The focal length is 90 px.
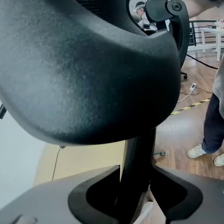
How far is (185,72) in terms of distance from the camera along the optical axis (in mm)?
1277

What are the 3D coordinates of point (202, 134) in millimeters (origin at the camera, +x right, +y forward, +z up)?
(952, 620, -219)

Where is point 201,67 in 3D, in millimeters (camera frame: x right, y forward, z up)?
(1784, 1196, 1039)

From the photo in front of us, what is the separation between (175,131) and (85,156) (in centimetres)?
97.7

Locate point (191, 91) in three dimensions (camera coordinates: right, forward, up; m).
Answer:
(1.195, 1.022, 0.373)

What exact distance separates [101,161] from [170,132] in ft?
2.985

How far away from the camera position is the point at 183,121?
2.788ft

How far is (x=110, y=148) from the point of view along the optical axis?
34.3cm

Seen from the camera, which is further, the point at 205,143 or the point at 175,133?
the point at 175,133

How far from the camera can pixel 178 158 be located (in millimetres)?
647

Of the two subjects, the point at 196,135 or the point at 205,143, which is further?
the point at 196,135

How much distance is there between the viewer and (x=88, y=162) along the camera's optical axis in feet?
1.192

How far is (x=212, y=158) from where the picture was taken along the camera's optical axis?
42.1 cm

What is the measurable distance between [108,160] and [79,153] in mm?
194

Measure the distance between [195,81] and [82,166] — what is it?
6.268 feet

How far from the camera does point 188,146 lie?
2.136 feet

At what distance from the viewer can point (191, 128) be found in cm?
73.7

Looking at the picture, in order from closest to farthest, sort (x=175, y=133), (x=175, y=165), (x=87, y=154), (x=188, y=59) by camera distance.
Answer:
1. (x=87, y=154)
2. (x=175, y=165)
3. (x=175, y=133)
4. (x=188, y=59)

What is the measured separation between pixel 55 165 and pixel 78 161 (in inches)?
10.08

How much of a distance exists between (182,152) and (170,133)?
0.873ft

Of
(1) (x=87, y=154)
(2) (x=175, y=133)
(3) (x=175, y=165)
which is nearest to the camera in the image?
(1) (x=87, y=154)

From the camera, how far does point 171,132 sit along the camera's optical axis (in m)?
0.866

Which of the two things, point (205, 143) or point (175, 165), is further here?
point (175, 165)
